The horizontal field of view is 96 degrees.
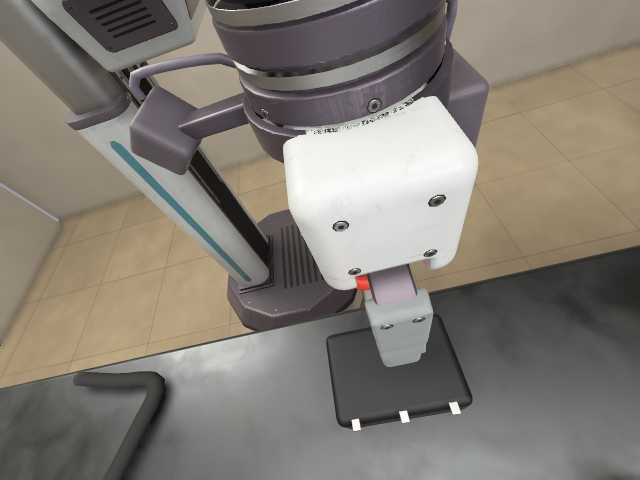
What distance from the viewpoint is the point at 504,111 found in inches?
61.05

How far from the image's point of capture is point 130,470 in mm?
345

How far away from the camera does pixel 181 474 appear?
329mm

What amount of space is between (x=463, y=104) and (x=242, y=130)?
1788 mm

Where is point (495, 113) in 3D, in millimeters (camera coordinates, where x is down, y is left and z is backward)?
(-681, -945, -1559)

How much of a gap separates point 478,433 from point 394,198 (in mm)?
325

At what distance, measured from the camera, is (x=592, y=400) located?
0.276m

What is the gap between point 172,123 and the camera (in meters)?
0.116

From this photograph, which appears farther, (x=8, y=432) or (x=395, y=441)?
(x=8, y=432)

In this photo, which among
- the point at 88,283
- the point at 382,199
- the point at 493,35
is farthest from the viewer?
the point at 88,283

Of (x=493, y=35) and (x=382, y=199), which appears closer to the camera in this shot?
(x=382, y=199)

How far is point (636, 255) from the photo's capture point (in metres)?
0.338

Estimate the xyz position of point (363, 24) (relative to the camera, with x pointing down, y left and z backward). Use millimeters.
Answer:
(-45, -9, -60)

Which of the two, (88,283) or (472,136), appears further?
(88,283)

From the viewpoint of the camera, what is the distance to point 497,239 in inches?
45.46

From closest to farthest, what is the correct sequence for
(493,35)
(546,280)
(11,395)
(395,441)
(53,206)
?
(395,441)
(546,280)
(11,395)
(493,35)
(53,206)

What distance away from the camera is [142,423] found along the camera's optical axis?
357 millimetres

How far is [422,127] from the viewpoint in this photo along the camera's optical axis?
7.0 centimetres

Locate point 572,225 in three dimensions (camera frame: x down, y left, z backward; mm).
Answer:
(-56, -968, -1110)

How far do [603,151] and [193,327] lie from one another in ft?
6.405

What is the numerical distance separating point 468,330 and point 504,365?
4.7cm

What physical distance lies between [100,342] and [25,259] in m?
0.891

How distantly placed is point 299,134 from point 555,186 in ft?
5.021
